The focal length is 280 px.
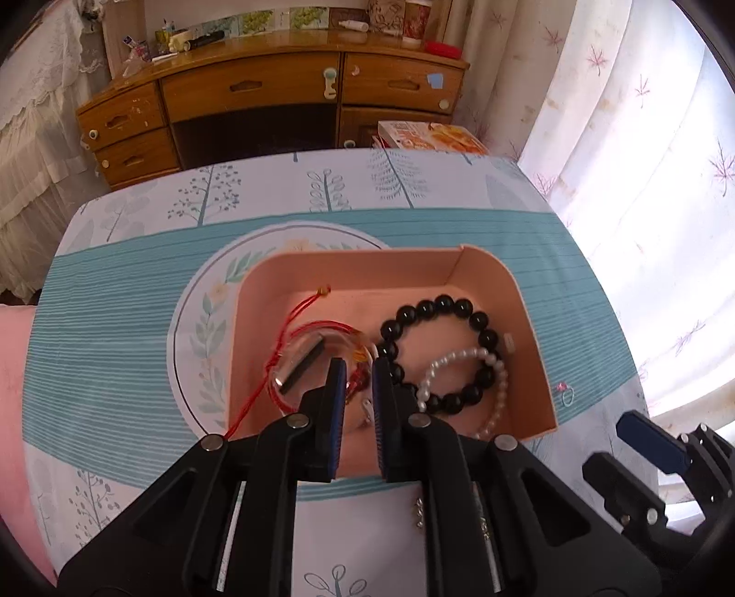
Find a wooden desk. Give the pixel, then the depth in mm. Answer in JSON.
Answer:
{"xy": [276, 92], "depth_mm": 571}

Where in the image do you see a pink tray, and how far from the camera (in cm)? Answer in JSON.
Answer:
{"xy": [501, 310], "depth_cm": 17.4}

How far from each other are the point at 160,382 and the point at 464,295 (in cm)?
23.2

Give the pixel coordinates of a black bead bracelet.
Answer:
(437, 308)

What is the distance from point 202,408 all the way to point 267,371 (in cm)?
5.6

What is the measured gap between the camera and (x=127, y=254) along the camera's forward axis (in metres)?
0.20

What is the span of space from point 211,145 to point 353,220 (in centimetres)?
69.8

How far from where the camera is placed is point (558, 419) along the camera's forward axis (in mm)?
160

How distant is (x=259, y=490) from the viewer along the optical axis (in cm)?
4.7

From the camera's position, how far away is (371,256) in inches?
6.86

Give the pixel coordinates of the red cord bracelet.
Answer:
(322,326)

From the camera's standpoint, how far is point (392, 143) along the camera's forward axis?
517mm

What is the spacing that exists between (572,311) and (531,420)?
140 mm

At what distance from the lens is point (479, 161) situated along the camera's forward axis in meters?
0.33

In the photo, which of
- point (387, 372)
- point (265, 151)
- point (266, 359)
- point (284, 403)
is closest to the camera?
point (387, 372)

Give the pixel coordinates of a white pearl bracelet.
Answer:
(464, 356)

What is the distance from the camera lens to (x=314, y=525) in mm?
119

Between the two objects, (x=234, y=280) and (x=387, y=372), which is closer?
(x=387, y=372)

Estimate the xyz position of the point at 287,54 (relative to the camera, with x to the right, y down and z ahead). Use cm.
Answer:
(-17.4, -56.0, 48.8)

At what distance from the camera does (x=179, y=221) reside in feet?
0.75

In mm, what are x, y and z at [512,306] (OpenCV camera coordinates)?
(99, 11, 164)

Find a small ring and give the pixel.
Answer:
[568,395]

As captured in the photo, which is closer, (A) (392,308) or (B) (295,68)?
(A) (392,308)
